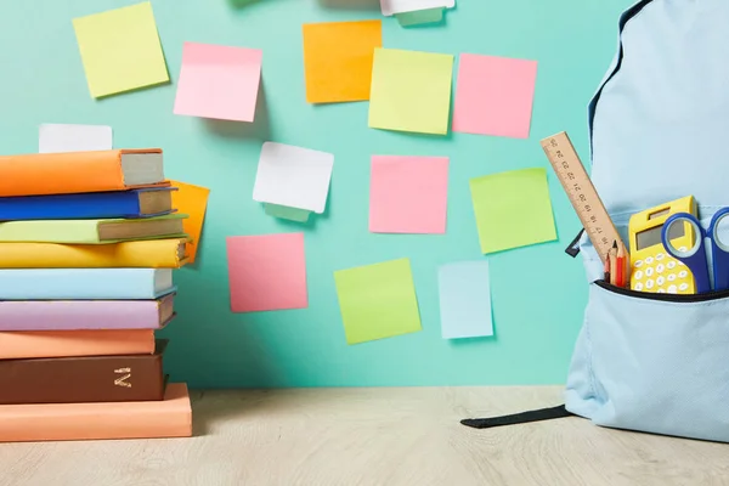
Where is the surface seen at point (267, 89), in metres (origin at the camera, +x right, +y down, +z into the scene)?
(-0.13, -0.20, 1.06)

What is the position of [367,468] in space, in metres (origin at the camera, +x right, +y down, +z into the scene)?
(0.00, 0.22, 0.79)

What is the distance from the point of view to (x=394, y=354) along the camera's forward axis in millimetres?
1103

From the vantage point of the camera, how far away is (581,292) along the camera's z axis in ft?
3.60

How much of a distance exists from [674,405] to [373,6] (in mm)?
603

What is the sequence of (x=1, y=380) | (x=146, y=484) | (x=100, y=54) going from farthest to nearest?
(x=100, y=54) → (x=1, y=380) → (x=146, y=484)

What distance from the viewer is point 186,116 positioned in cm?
106

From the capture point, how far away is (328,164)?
1074mm

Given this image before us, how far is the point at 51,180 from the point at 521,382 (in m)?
0.65

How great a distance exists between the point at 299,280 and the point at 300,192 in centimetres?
12

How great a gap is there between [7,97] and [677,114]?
32.4 inches

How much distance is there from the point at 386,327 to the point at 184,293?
0.27 metres

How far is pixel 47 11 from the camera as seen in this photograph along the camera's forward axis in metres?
1.05

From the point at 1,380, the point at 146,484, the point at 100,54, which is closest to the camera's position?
the point at 146,484

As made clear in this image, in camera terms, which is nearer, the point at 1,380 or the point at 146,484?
the point at 146,484

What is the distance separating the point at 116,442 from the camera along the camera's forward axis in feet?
2.85

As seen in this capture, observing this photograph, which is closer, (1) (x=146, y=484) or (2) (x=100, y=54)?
(1) (x=146, y=484)

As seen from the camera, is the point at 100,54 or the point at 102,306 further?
the point at 100,54

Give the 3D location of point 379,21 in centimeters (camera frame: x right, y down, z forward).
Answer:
(2, -29, 106)

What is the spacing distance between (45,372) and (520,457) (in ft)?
1.67

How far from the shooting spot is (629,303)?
0.87m

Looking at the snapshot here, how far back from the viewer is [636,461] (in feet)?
2.65

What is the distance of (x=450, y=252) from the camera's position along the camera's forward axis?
109cm
